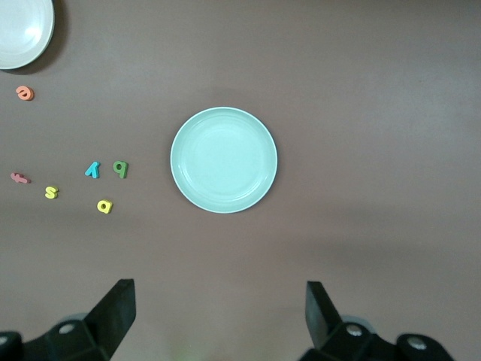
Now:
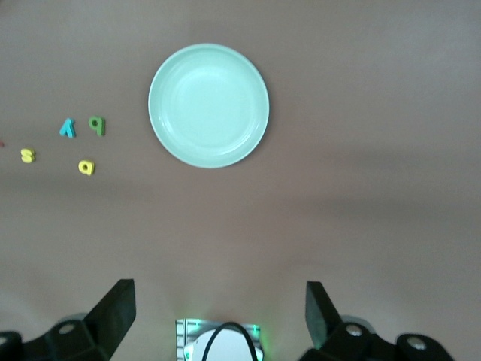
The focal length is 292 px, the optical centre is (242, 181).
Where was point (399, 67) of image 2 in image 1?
[389, 134]
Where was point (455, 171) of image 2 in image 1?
[441, 227]
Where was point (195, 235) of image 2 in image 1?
[200, 276]
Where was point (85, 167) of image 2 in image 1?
[103, 206]
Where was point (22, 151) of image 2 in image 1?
[47, 188]
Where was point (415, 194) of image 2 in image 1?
[407, 246]
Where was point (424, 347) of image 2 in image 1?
on the gripper
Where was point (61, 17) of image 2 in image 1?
[103, 77]
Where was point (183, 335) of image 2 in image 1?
out of view
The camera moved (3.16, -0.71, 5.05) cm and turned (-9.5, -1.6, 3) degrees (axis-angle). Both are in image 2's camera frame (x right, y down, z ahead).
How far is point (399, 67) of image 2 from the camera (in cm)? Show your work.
Same point in image 1: (389, 134)
Lens distortion: small
With the camera's turn undone = (389, 134) rotated by (9.5, 1.6, -3) degrees = (402, 73)
Shift in y = 73 - 67 = 6 px, too small to triangulate
Estimated depth ≈ 46.5 cm
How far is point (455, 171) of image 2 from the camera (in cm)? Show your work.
Same point in image 1: (441, 227)
Lens distortion: small
With the camera's turn undone = (441, 227) rotated by (9.5, 1.6, -3) degrees = (452, 168)
Shift in x = 452 - 455 = -3 px, too small to triangulate
Estimated depth ≈ 52.0 cm
